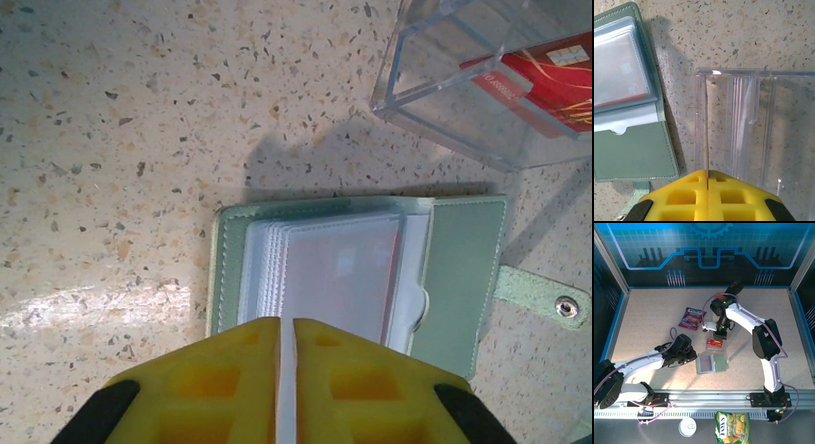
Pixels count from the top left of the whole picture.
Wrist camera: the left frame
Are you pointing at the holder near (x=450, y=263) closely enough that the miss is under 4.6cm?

nope

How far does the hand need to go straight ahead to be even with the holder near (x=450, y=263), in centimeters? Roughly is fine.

The holder near (x=450, y=263): 9cm.

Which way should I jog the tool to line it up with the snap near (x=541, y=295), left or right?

From what I can see, right.

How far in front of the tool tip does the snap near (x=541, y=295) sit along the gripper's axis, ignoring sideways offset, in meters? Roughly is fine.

Looks like 0.10m.

